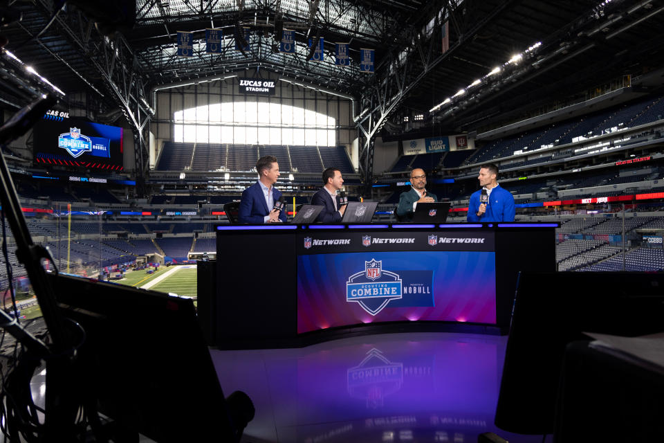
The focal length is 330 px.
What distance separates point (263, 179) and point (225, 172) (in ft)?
82.0

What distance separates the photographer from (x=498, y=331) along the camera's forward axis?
414 cm

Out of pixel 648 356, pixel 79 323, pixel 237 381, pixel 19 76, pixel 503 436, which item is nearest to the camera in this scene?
pixel 648 356

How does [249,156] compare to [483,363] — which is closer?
[483,363]

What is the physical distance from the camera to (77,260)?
6320mm

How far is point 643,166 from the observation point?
60.0 ft

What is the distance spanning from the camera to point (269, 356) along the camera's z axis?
342cm

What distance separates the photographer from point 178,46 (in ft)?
48.2

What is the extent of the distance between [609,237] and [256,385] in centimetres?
1127

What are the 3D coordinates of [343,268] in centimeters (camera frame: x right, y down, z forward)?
(14, 58, 406)

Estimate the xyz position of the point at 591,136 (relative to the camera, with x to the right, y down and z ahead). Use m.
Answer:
(15.82, -5.20, 20.14)

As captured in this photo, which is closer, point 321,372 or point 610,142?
point 321,372

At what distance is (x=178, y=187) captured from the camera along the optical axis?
2956 cm

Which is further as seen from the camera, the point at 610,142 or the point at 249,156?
the point at 249,156

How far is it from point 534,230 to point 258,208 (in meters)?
3.55

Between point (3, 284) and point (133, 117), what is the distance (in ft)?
63.4

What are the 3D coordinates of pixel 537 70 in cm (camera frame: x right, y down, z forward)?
(1052, -769, 1691)

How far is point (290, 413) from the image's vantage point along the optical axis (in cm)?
236

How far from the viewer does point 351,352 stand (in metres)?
3.54

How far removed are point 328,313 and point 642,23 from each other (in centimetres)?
1772

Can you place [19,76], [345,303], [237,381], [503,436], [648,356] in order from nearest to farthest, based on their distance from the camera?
[648,356] → [503,436] → [237,381] → [345,303] → [19,76]

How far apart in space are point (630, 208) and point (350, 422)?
65.9 feet

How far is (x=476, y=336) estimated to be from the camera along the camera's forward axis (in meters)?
4.09
